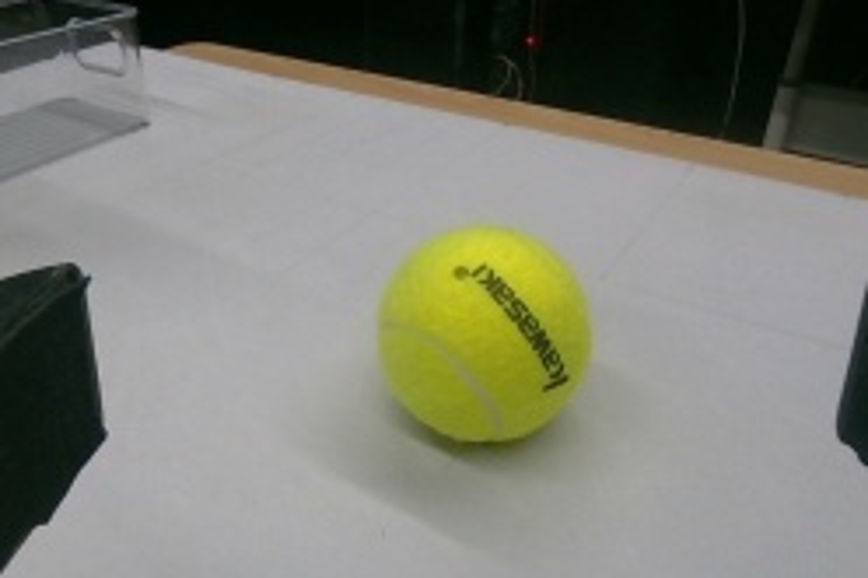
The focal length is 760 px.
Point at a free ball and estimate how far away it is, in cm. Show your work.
Pixel: (481, 334)
Endpoints: (486, 225), (486, 443)
Apparent size = 443 - 225 = 218 px
Actual size ≈ 6.3 cm
Distance from the camera = focal length × actual size / apparent size = 760 × 6.3 / 218 = 22.0 cm
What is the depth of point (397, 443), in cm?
24.1
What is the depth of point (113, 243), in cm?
35.6
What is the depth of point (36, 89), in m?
0.421
